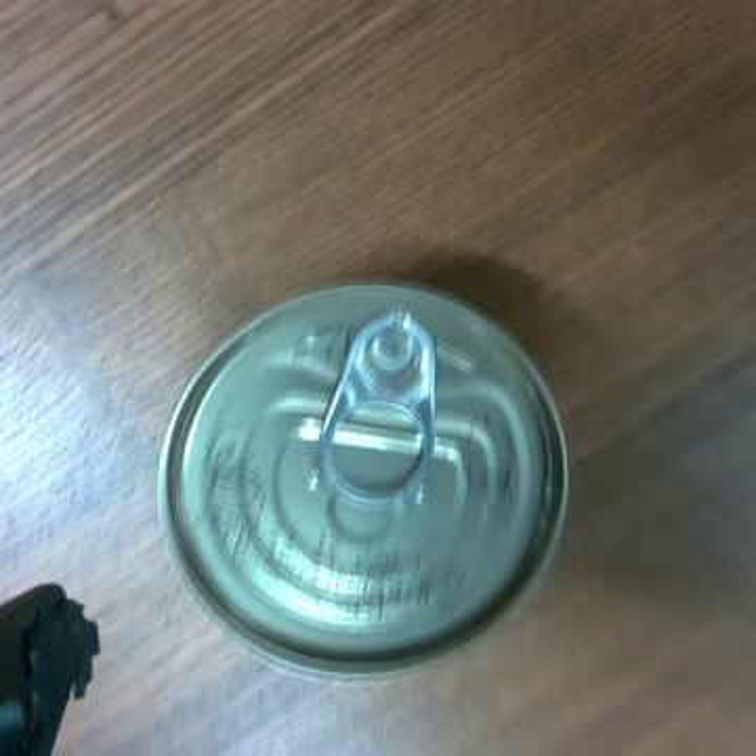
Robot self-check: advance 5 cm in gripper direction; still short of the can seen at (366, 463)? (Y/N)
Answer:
N
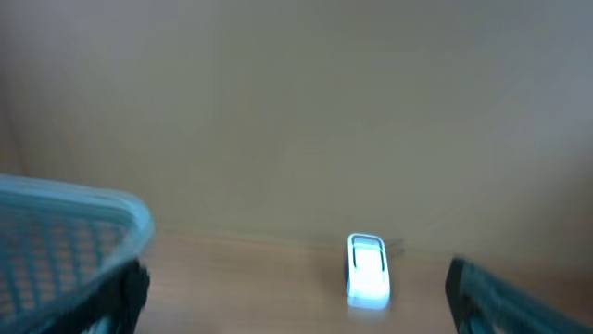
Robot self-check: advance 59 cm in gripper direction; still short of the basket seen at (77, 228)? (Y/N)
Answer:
N
